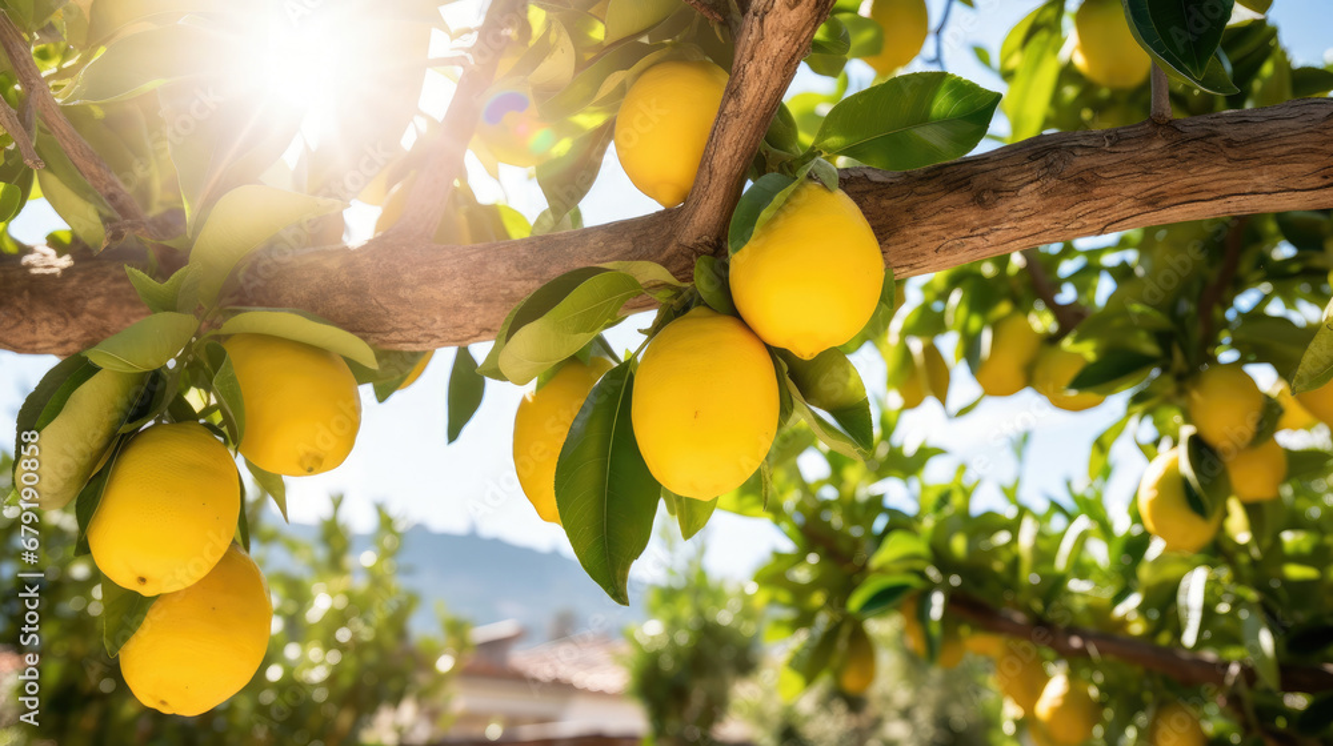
1. Kindly provide the distance between the green leaf seen at (x=607, y=485) and the point at (x=1125, y=156).
1: 296 millimetres
2: 476 millimetres
1: 296 millimetres
2. Kindly provide the distance between the point at (x=684, y=424) and the ripe lemon seen at (x=705, y=404).
12 millimetres.
3. Kindly provide the distance between the cluster of lemons seen at (x=200, y=521) and the point at (x=181, y=474).
1: 10 millimetres
2: 22 millimetres
2: 22 millimetres
